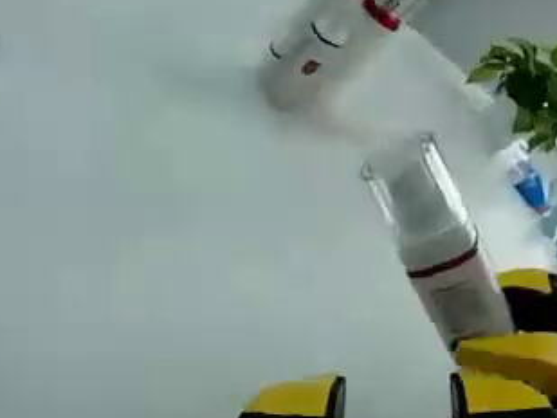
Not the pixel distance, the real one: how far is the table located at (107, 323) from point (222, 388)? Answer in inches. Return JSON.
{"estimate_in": 2.5}

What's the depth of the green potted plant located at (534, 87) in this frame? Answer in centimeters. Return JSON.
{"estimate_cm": 83.9}

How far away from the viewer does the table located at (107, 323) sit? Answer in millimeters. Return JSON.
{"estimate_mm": 163}

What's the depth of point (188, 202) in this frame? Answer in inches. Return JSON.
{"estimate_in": 9.2}

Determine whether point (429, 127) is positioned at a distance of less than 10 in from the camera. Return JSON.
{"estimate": false}

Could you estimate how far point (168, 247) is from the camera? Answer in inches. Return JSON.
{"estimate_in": 8.2}

